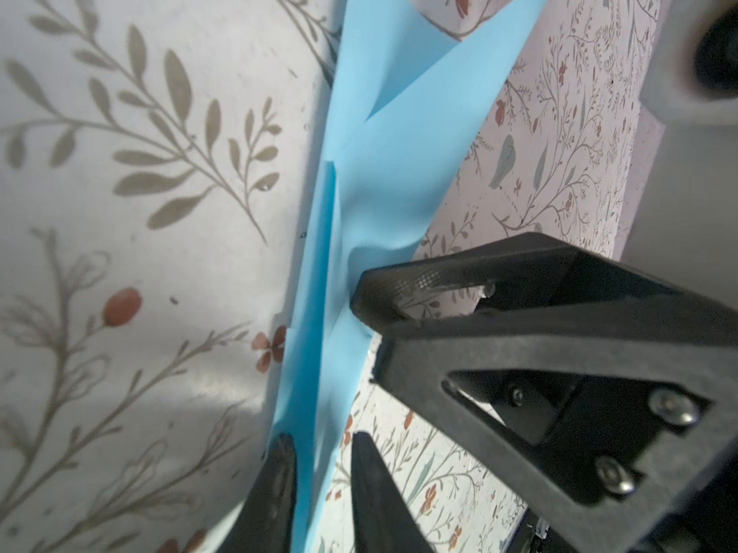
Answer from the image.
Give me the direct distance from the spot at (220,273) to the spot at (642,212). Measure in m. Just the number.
0.142

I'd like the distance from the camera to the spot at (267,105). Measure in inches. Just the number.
2.9

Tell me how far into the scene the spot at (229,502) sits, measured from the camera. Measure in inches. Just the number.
3.3

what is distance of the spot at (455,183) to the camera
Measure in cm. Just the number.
14.5

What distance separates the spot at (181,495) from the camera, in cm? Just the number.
7.2

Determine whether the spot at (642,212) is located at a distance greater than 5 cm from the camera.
Yes

